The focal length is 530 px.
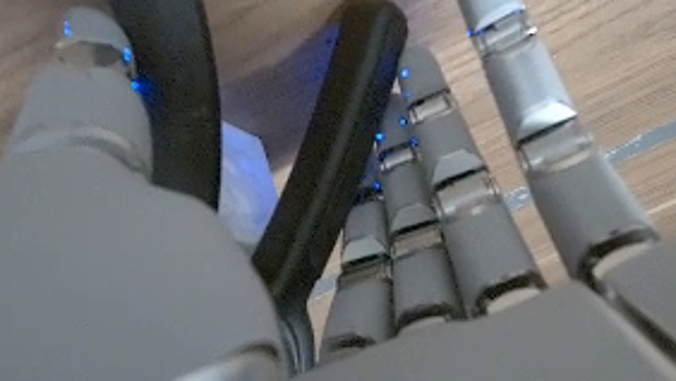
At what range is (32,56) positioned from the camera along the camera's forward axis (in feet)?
0.52

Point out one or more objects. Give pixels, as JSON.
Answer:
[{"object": "grip strengthener", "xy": [161, 17]}]

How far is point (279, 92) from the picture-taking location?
19.6 centimetres

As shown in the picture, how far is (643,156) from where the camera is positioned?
31.6cm

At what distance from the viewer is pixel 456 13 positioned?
0.20 metres

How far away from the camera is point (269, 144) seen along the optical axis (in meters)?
0.21

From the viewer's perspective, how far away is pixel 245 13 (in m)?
0.17

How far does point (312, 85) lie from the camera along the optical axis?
0.651 ft
